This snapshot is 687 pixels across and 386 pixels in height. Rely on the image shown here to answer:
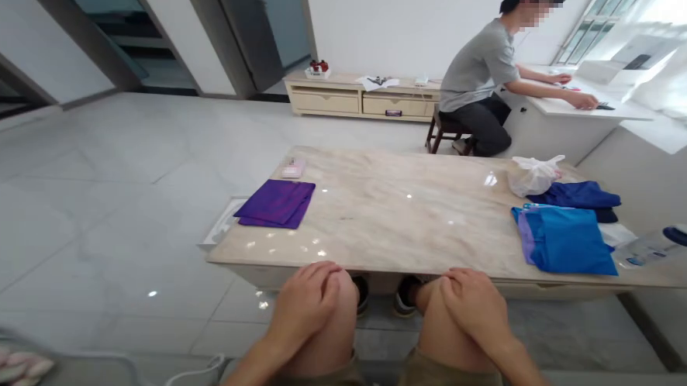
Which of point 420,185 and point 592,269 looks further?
point 420,185

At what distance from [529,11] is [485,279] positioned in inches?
60.98

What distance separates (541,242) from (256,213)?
2.841 feet

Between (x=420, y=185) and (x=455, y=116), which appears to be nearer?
(x=420, y=185)

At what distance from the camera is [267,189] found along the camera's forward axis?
93.5 centimetres

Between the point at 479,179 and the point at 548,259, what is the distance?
18.56 inches

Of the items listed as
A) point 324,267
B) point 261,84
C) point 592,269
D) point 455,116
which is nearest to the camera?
point 324,267

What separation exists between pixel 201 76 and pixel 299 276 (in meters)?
3.22

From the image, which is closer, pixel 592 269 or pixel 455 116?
pixel 592 269

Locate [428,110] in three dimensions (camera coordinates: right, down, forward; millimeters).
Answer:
(757, -998, 2009)

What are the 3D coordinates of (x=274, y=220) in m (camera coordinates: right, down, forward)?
(-0.204, 0.107, 0.809)

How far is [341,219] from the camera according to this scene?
0.82 metres

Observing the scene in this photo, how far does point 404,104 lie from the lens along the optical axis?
2.10m

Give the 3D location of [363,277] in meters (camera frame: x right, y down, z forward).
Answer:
(0.078, 0.404, 0.912)

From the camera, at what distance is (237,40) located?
96.69 inches

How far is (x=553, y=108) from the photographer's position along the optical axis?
36.50 inches

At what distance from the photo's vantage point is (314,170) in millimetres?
1018

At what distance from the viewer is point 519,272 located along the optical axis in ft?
1.96

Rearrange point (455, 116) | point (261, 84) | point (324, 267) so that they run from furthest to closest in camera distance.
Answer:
1. point (261, 84)
2. point (455, 116)
3. point (324, 267)

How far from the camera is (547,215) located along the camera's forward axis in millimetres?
634

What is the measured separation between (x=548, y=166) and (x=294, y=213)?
2.991ft

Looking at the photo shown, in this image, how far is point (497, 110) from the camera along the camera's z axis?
4.288ft

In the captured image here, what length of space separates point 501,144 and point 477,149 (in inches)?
8.65
